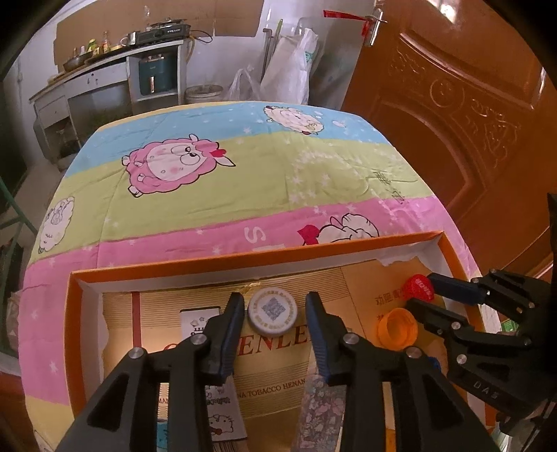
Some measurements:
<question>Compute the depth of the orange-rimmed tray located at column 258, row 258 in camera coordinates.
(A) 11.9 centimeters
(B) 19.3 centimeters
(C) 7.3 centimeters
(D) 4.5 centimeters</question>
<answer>(A) 11.9 centimeters</answer>
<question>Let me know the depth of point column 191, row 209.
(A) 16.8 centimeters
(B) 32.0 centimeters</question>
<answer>(A) 16.8 centimeters</answer>
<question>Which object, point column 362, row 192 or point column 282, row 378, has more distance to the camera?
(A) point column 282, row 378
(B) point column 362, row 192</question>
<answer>(B) point column 362, row 192</answer>
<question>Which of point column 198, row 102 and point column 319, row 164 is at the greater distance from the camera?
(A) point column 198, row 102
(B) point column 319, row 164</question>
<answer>(A) point column 198, row 102</answer>
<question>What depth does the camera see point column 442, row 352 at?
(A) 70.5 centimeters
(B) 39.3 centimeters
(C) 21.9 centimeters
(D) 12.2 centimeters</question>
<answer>(D) 12.2 centimeters</answer>
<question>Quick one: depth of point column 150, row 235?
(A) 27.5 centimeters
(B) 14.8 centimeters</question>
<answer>(B) 14.8 centimeters</answer>
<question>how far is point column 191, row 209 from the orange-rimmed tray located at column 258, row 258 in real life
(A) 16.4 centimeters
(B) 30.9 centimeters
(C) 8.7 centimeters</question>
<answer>(C) 8.7 centimeters</answer>
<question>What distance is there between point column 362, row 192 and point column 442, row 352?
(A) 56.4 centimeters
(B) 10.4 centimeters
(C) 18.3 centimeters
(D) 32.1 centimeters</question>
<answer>(C) 18.3 centimeters</answer>
